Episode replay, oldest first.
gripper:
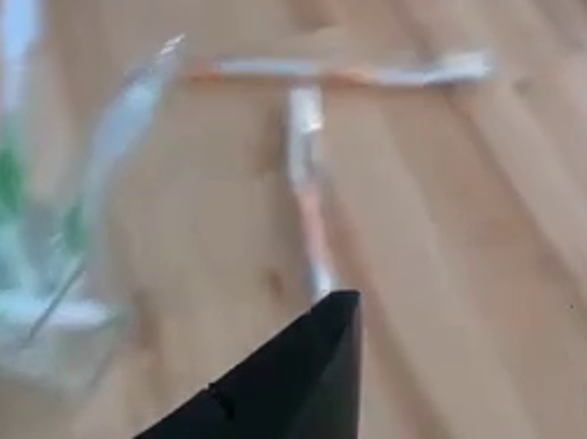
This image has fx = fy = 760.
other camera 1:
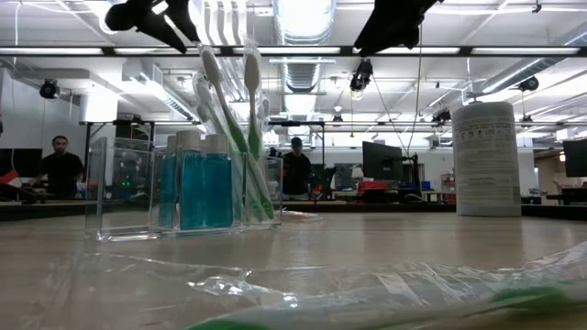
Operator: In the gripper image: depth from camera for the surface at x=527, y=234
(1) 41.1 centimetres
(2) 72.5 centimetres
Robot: (1)
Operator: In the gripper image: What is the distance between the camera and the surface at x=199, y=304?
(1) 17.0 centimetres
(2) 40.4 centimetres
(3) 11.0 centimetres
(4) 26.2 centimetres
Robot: (2)
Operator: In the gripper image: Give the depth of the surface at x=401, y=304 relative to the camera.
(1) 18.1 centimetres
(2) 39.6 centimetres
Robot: (2)
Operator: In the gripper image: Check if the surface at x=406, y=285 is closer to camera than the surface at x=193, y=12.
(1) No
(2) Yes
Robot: (2)
